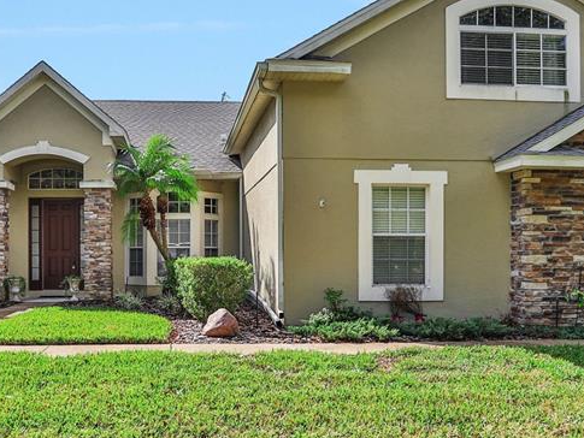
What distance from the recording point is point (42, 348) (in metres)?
7.97

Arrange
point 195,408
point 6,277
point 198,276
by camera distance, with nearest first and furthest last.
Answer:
point 195,408 → point 198,276 → point 6,277

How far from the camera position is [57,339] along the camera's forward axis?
837 cm

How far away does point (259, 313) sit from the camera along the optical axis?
1186 cm

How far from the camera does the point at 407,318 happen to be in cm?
1059

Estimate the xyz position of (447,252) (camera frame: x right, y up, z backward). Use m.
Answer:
(2.71, -0.63, -10.93)

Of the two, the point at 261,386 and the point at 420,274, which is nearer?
the point at 261,386

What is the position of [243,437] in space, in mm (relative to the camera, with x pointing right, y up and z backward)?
(-439, -1946, -5077)

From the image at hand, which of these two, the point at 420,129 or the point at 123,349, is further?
the point at 420,129

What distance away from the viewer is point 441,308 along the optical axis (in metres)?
10.8

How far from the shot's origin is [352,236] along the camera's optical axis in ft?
34.7

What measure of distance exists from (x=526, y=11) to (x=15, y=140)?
1124 cm

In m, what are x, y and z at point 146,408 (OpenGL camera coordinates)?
(-1.44, -1.87, -5.52)

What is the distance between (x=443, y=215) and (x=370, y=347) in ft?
10.5

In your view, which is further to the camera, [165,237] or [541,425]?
[165,237]

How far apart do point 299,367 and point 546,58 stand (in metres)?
7.91

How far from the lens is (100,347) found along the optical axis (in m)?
8.25

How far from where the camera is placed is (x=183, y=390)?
6144 millimetres

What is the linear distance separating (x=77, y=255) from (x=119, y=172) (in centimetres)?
349

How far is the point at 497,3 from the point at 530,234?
13.9 ft

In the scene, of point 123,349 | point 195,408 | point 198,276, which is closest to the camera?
point 195,408

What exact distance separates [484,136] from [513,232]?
1812 millimetres

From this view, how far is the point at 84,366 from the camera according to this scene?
6.84 m
